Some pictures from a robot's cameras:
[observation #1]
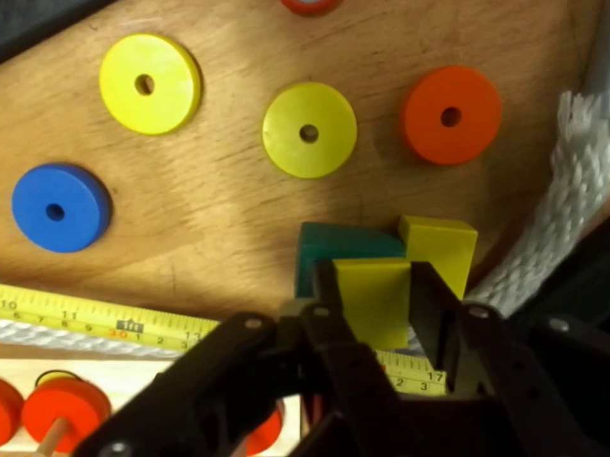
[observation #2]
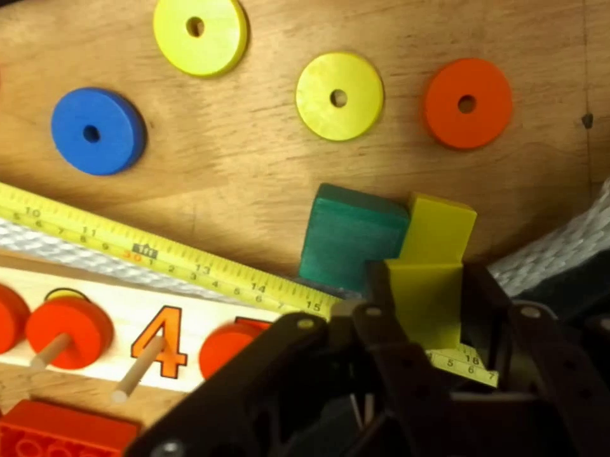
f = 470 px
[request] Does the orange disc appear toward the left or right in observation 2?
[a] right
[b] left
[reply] [a]
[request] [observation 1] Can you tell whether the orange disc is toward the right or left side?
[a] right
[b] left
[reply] [a]
